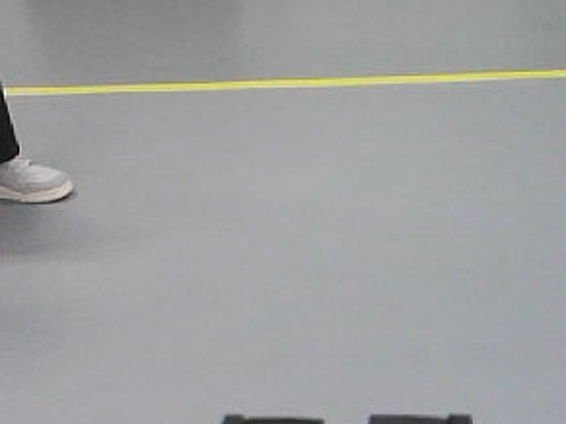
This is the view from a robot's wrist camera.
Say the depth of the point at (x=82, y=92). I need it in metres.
2.73
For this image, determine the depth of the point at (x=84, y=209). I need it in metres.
2.11
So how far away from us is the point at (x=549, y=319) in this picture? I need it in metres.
1.64
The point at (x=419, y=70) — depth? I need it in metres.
2.70
